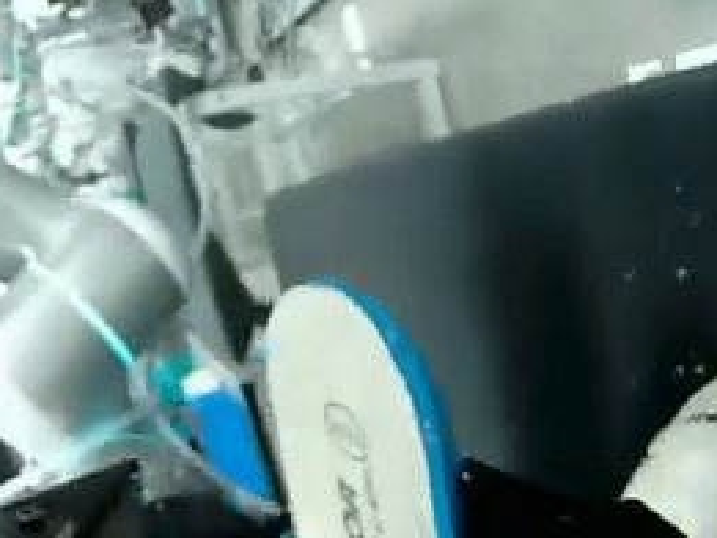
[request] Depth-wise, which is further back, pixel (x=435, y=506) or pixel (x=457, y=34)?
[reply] Pixel (x=457, y=34) is the more distant one.
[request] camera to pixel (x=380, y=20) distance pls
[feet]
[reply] It's roughly 5.5 feet from the lens.
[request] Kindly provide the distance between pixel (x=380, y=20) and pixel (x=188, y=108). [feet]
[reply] Looks like 2.5 feet.
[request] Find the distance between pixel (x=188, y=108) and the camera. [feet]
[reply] Its depth is about 4.0 feet.
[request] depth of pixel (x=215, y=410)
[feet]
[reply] Depth: 4.8 feet.
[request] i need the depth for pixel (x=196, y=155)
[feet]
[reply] About 4.0 feet.
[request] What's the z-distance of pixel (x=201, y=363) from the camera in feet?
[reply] Somewhere near 6.1 feet.
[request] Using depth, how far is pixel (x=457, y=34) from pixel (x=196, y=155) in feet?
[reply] Close to 2.3 feet.
